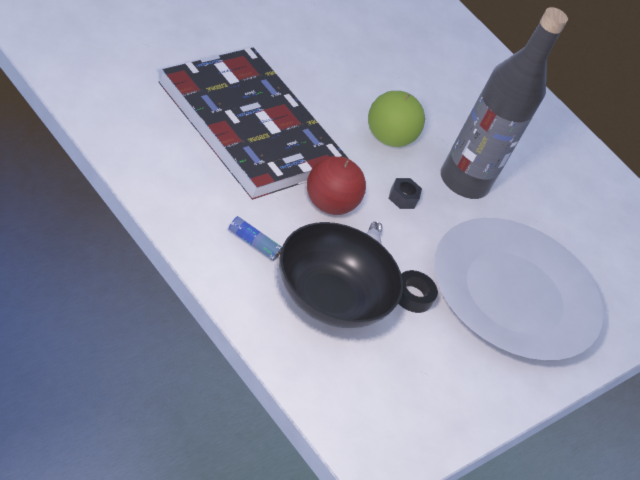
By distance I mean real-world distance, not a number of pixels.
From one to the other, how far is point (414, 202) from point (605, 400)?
1.365 m

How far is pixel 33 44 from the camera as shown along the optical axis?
1.798 meters

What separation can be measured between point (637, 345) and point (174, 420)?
43.62 inches

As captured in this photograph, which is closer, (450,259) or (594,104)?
(450,259)

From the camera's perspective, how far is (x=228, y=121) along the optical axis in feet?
5.839

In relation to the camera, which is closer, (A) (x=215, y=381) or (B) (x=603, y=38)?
(A) (x=215, y=381)

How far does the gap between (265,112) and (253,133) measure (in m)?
0.050

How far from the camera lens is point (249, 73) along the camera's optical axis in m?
1.859

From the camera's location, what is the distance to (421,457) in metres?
1.537

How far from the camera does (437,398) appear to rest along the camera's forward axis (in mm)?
1604

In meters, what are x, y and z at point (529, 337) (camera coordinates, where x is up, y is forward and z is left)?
(-0.124, 1.712, -0.267)

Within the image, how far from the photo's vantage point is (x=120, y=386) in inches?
103.07

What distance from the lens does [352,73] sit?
197.1 centimetres

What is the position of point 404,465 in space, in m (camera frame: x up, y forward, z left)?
(-0.256, 1.522, -0.096)

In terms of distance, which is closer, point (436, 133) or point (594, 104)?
point (436, 133)

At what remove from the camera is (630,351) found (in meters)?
1.762

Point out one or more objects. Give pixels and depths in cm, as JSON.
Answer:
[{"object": "bowl", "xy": [340, 275], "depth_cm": 168.4}, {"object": "nut", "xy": [400, 194], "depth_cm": 179.6}]

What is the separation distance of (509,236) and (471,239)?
0.202ft
